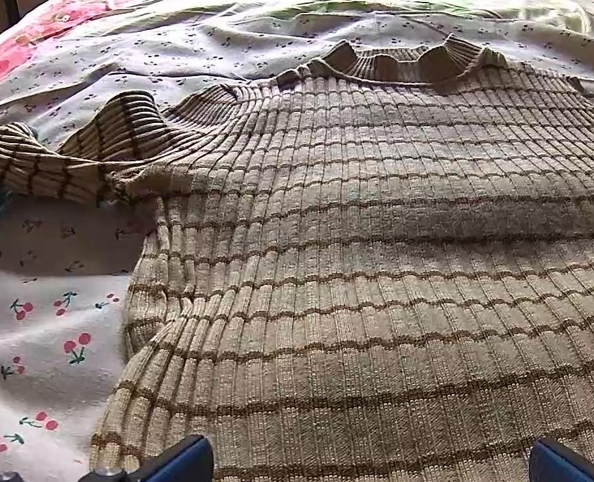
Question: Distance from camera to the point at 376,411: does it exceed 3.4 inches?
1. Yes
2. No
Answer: 1

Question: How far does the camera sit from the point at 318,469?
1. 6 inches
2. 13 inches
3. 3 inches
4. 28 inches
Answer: 1

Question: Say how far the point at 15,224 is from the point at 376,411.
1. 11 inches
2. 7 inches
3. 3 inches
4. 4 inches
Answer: 1

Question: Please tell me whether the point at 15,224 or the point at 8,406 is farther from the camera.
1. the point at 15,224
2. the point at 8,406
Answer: 1

